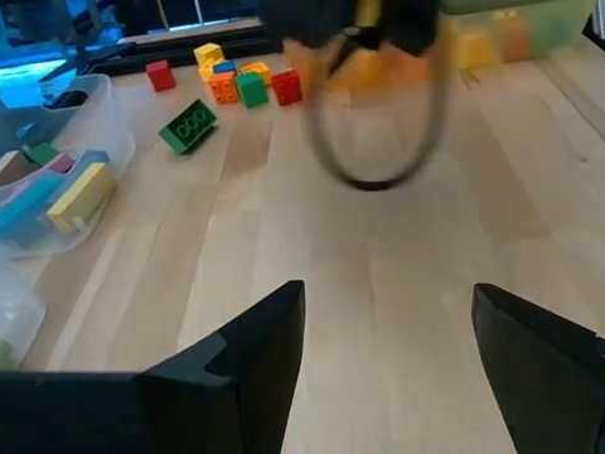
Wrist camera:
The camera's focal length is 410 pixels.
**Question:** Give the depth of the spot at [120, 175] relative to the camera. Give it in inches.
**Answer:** Depth: 18.3 inches.

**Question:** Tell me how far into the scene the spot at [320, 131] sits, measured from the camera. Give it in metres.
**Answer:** 0.448 metres from the camera.

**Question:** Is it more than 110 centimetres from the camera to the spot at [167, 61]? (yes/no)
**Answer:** no

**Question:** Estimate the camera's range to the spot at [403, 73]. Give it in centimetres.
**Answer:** The camera is 50.1 centimetres from the spot at [403, 73].

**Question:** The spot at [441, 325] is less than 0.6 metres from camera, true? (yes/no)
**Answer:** yes

